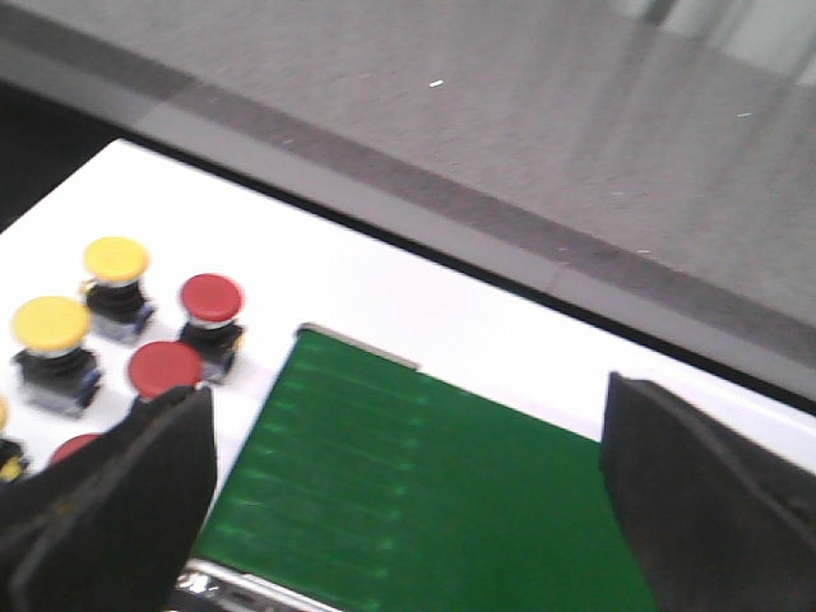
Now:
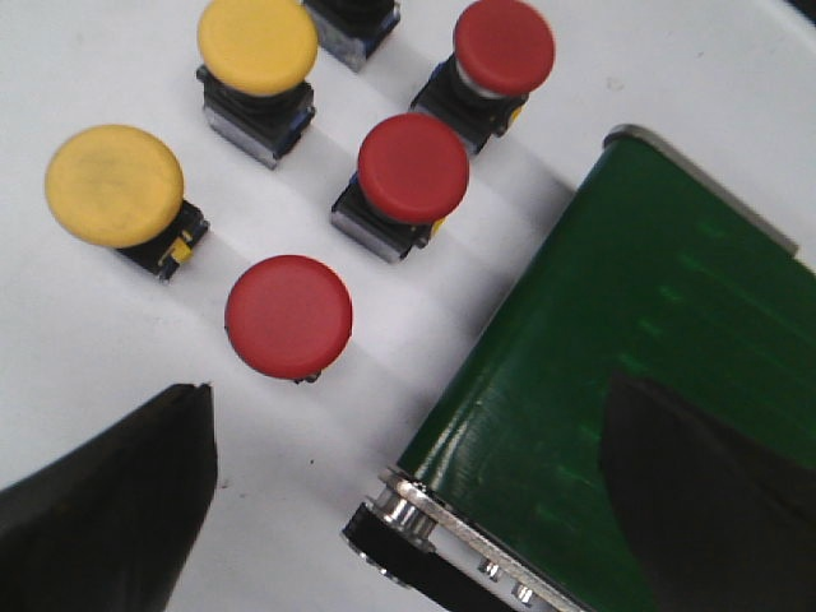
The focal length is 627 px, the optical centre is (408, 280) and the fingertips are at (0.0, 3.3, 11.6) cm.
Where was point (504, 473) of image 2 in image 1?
[267, 538]
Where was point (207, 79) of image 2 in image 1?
[23, 360]
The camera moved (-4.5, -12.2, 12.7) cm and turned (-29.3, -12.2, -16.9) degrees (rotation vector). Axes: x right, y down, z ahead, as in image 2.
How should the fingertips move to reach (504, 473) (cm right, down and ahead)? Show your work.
In image 1: (267, 538)
Lens distortion: small
Without the rotation = (267, 538) rotated by (29.3, 12.2, 16.9) degrees = (391, 176)
Shift in y = 176 - 473 = -297 px
Pixels from centre = 176 - 280 = -104 px
Depth = (focal length * move down - pixels from centre * move ahead) / shift = (627 * (-12.2) - (-104) * 12.7) / (-297) = (-7649.4 - (-1320.8)) / (-297) = -6328.6 / (-297) = 21.3 cm
Right of the camera = (x - centre x) * depth / focal length = (504 - 408) * 21.3 / 627 = 3.3 cm
Down from the camera = (y - centre y) * depth / focal length = (473 - 280) * 21.3 / 627 = 6.6 cm
From the fingertips = (right, down, depth) - fingertips = (3.3, 6.6, 21.3) - (0.0, 3.3, 11.6) = (3.3, 3.3, 9.7) cm
Between the fingers? no
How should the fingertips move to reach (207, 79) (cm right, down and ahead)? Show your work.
In image 1: (23, 360)
Lens distortion: small
Without the rotation = (23, 360) rotated by (29.3, 12.2, 16.9) degrees = (199, -63)
Shift in y = -63 - 79 = -142 px
Pixels from centre = -63 - 280 = -343 px
Depth = (focal length * move down - pixels from centre * move ahead) / shift = (627 * (-12.2) - (-343) * 12.7) / (-142) = (-7649.4 - (-4356.1)) / (-142) = -3293.3 / (-142) = 23.2 cm
Right of the camera = (x - centre x) * depth / focal length = (207 - 408) * 23.2 / 627 = -7.4 cm
Down from the camera = (y - centre y) * depth / focal length = (79 - 280) * 23.2 / 627 = -7.4 cm
From the fingertips = (right, down, depth) - fingertips = (-7.4, -7.4, 23.2) - (0.0, 3.3, 11.6) = (-7.4, -10.7, 11.6) cm
Between the fingers? no
